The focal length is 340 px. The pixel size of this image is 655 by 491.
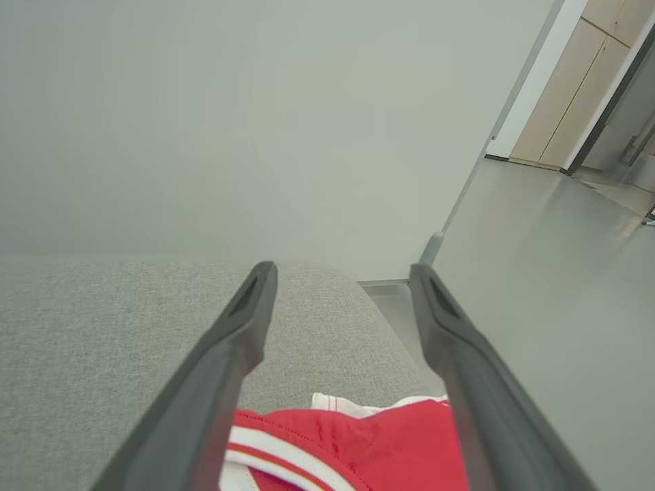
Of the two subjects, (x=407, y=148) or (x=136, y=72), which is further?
(x=407, y=148)

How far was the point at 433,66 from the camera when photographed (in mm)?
628

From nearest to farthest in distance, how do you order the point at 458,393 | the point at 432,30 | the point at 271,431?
the point at 458,393 → the point at 271,431 → the point at 432,30

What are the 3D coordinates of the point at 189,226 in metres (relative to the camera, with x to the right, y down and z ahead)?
(-0.255, -0.036, 0.625)

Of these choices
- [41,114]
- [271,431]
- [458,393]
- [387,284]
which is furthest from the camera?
[387,284]

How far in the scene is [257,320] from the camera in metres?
0.087

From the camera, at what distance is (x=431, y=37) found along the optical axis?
595mm

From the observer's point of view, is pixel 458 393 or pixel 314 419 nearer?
pixel 458 393

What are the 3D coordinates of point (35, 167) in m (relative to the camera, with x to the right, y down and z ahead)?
(-0.430, -0.115, 0.487)

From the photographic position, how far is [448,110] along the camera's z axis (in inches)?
27.32

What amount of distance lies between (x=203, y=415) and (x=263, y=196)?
604 millimetres

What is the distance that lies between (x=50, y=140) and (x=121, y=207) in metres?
0.135

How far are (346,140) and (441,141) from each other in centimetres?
23.1

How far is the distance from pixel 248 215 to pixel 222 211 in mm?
50

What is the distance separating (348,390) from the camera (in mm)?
272

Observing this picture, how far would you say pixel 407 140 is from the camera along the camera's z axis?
2.290ft

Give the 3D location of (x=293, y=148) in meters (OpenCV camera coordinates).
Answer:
(-0.061, -0.178, 0.617)

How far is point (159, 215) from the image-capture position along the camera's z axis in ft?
1.950

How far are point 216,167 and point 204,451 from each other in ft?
1.893

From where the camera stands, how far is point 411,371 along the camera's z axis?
318 millimetres

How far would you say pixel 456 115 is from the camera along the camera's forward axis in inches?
27.88

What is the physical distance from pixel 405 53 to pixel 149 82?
427 millimetres

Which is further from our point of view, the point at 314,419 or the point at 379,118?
the point at 379,118
